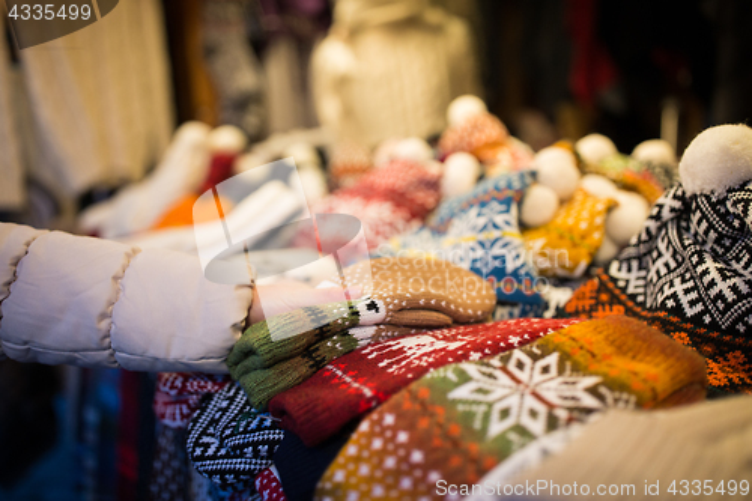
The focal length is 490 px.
Q: Measured from the camera, is the white pom-pom at (557, 170) farther than the colorful knitted item at (509, 408)? Write 1 for yes and 0 for no.
A: 1
Q: Pixel (719, 142) — depth? (in cm) Reply in plain English.
A: Maybe 34.8cm.
Q: Give me the direct distance from the colorful knitted item at (509, 408) to the white pom-pom at (557, 170). (in cm) Reply in plain English.
A: Straight line: 31.5cm.
